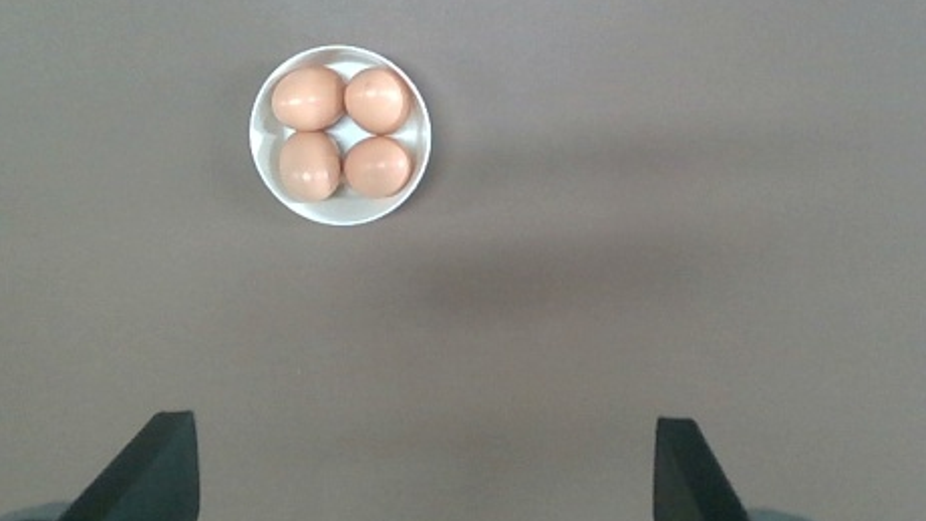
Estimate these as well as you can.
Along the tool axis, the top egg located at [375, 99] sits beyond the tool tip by 35.1 cm.
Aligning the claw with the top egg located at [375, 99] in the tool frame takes 5.8 cm to the left and 5.4 cm up.
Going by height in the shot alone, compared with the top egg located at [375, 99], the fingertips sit lower.
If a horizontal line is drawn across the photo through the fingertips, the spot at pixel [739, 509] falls below it.
